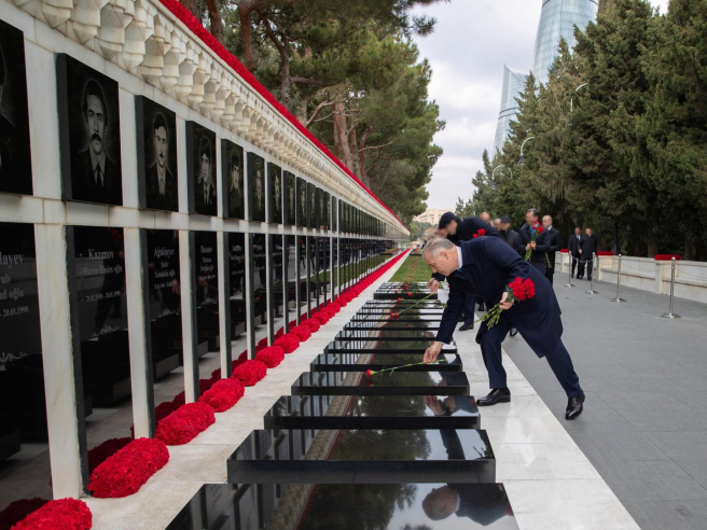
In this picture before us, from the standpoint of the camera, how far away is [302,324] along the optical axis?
9.68 meters

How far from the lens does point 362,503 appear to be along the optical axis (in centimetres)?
271

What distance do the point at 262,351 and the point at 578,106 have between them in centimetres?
2295

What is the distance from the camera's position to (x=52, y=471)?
3277mm

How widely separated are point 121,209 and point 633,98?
21.6 meters

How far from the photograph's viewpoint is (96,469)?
3.58m

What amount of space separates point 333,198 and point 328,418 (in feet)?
32.1

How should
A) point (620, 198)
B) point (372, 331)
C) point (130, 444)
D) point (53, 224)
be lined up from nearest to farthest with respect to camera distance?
point (53, 224) < point (130, 444) < point (372, 331) < point (620, 198)

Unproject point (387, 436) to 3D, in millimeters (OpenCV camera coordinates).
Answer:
(221, 1118, 3657)

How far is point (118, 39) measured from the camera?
3827 millimetres

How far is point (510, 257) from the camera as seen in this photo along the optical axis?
14.9 ft

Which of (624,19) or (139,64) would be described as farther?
(624,19)

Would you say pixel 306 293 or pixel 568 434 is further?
pixel 306 293

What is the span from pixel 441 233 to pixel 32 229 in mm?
5657

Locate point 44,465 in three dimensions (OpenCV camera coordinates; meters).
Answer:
(-1.78, 1.16, 3.26)

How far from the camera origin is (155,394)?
4.95 meters

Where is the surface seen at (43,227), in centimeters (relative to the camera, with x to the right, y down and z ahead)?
(-175, -21, 320)

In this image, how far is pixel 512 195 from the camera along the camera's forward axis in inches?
1649

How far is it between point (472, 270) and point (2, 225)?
10.9 ft

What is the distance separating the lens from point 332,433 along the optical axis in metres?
3.76

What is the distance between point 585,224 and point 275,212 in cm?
2255

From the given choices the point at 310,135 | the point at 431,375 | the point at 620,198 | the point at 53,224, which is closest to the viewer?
the point at 53,224
